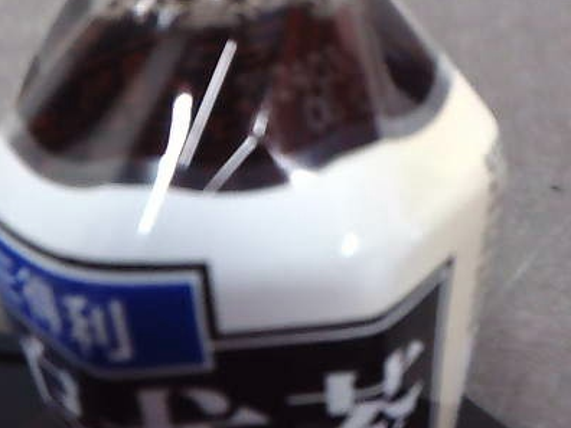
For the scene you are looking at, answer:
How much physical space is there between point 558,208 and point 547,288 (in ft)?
0.201

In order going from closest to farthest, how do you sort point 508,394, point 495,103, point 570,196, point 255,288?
point 255,288
point 508,394
point 570,196
point 495,103

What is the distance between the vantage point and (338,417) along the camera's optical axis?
63 mm

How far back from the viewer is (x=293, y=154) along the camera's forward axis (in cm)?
5.5

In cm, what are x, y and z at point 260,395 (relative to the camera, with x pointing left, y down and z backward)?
(0.2, 1.7, -6.0)

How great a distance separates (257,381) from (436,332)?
0.029 meters

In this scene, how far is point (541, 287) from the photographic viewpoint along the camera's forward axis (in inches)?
11.70

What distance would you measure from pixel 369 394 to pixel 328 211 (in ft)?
0.064

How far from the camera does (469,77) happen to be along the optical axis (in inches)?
17.80

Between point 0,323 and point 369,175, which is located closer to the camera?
point 369,175

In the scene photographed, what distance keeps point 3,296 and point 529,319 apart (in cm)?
25.8

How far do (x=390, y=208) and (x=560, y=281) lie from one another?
0.891 ft

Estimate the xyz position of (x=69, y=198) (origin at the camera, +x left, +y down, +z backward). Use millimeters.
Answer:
(19, -1, -56)

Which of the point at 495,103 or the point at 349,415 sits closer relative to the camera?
the point at 349,415

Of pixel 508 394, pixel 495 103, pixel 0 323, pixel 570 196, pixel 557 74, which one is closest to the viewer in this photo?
pixel 508 394

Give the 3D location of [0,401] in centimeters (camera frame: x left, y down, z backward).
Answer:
(10.9, 7.2, -24.5)

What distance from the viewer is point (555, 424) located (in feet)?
0.799

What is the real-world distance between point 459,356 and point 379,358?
0.041 metres

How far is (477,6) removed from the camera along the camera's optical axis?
54.9 centimetres

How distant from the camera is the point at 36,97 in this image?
2.49 inches

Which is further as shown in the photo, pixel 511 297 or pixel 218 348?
pixel 511 297

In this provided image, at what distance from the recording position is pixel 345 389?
0.199ft

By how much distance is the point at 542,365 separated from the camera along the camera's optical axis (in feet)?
0.866
